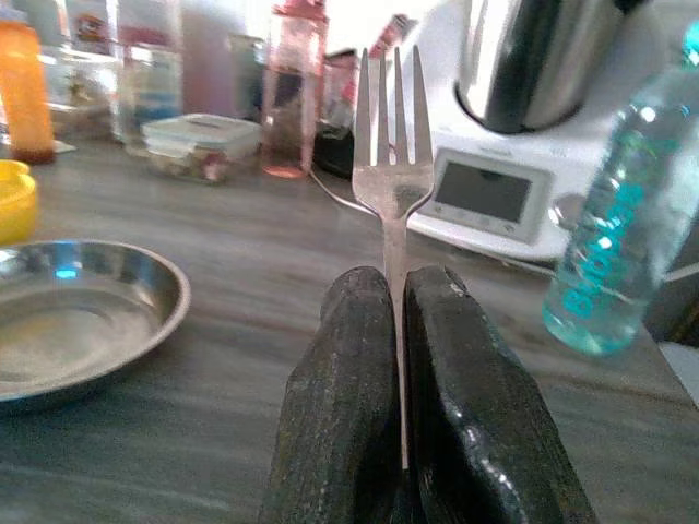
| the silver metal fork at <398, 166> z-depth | 12.8 centimetres |
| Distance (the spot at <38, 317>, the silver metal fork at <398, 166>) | 25.9 centimetres |
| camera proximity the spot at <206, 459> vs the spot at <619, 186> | the spot at <206, 459> |
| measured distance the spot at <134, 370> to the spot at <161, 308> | 4.2 centimetres |
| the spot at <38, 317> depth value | 27.1 centimetres |
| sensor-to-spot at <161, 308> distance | 27.5 centimetres |
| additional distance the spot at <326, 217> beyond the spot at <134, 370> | 26.4 centimetres |
